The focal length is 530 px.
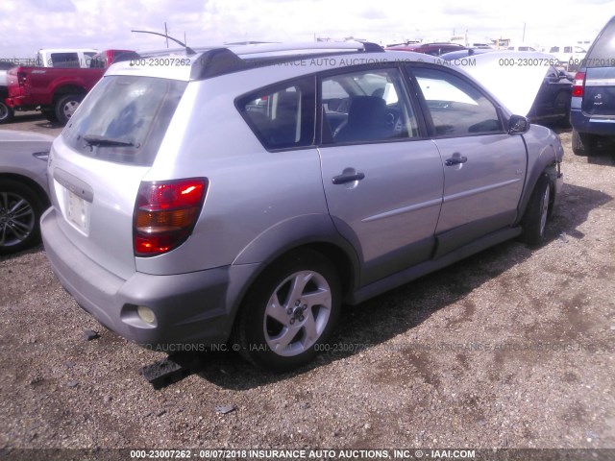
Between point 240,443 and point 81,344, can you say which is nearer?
point 240,443

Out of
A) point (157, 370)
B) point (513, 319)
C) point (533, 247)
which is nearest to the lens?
point (157, 370)

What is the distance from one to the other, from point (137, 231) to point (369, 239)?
4.40 feet

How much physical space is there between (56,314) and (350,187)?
2.24 m

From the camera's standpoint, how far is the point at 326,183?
2783 millimetres

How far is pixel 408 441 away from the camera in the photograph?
2.49 m

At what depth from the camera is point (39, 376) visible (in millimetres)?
2965

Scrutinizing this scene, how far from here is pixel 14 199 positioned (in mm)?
4586

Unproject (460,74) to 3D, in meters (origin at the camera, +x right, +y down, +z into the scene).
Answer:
(1.13, -1.15, 3.89)

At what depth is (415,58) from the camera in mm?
3588

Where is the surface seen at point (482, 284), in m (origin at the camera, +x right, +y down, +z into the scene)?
(1.33, 0.41, 4.02)

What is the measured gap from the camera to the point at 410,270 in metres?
3.52

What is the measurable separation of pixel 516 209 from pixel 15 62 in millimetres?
18761

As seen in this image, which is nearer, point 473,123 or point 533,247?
point 473,123

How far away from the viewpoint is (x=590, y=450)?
239cm

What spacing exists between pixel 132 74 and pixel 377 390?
2170 mm

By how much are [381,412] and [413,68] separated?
2.19m

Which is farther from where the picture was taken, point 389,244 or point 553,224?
point 553,224

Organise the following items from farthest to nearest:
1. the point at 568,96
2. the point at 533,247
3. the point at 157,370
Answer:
the point at 568,96 → the point at 533,247 → the point at 157,370

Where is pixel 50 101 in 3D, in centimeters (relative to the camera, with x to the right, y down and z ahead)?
(-616, -310, 1269)

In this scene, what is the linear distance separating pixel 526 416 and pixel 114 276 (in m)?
2.12

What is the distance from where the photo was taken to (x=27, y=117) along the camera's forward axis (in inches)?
592

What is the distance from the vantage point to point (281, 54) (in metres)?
2.99
